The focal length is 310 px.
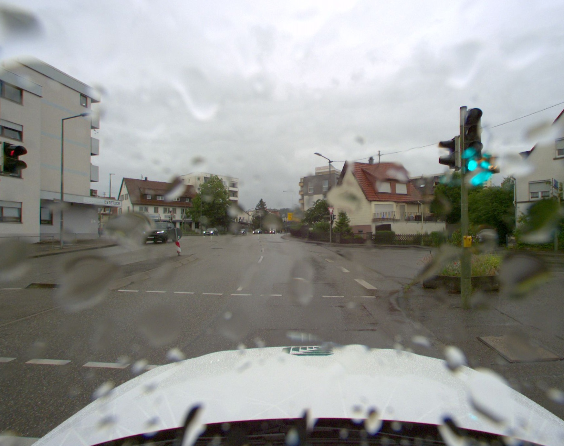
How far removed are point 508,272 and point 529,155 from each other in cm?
2052

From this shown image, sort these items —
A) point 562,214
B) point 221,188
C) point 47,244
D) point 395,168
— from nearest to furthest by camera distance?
1. point 562,214
2. point 47,244
3. point 395,168
4. point 221,188

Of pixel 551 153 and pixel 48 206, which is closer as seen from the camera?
pixel 551 153

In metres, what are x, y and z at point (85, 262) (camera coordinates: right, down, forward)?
(-8.53, 1.70, 14.34)

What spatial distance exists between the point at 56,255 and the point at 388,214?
28.1m

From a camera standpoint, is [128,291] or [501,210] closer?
[128,291]

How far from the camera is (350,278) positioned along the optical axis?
31.0 feet

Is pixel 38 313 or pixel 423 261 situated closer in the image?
pixel 38 313

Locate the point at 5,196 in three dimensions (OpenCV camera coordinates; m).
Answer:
(-19.73, -1.87, 24.05)

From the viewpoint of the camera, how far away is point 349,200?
35.7 m

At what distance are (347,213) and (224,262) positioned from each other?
2479 cm

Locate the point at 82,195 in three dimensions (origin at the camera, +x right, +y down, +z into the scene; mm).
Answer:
(-18199, -2468, 30306)

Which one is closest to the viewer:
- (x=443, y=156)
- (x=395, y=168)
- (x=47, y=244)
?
(x=443, y=156)

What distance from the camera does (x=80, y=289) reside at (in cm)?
772

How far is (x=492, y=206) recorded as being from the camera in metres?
26.8

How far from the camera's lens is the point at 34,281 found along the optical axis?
9.23m

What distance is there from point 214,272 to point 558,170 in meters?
24.4

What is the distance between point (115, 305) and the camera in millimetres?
6430

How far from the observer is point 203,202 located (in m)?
72.7

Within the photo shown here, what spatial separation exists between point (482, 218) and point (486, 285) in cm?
2581

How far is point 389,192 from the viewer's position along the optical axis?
111ft

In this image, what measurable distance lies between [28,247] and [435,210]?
4080 cm

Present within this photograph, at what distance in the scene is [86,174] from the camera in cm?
3253
